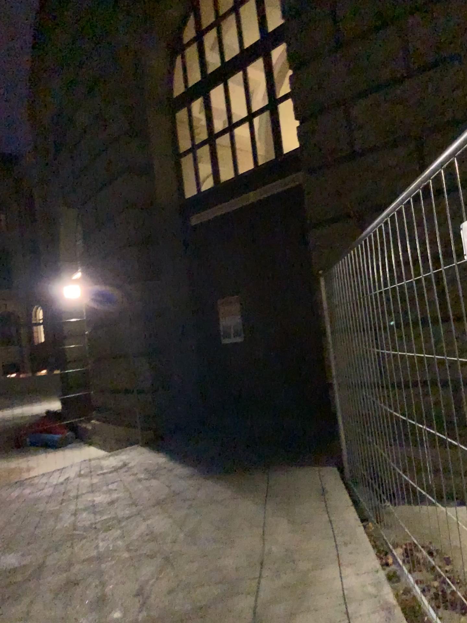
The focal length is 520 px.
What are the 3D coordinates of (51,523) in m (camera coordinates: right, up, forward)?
(-1.43, -1.72, 4.08)

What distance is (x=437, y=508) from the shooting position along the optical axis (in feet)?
6.47

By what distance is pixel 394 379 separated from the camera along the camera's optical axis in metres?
2.33

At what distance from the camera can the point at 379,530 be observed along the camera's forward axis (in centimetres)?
290

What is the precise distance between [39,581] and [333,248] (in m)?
3.40

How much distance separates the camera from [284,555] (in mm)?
3023

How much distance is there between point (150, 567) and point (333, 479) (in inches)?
68.3

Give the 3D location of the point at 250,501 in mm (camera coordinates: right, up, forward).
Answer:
(138, -1493, 3947)

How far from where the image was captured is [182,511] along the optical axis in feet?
12.9

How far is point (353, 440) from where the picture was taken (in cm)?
372

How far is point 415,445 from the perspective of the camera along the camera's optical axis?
2113 mm

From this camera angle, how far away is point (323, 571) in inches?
109

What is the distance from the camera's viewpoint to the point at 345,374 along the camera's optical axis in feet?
12.5

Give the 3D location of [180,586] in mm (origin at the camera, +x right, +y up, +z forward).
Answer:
(-282, -1513, 2791)
